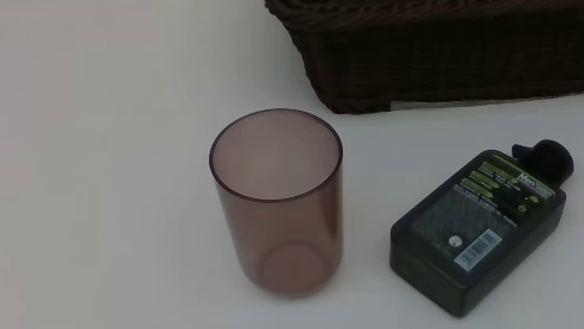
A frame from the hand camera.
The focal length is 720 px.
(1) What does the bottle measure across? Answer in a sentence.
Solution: The width of the bottle is 6.8 cm.
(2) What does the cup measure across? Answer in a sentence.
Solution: The width of the cup is 6.5 cm.
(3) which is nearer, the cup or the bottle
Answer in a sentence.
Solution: Depth-wise, of the cup and the bottle, the nearer is the cup.
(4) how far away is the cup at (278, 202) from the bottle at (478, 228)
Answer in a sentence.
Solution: The vector from the bottle to the cup has a length of 13.2 cm.
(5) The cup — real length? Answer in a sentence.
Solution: Judging from the image, the cup is about 10.8 cm long.
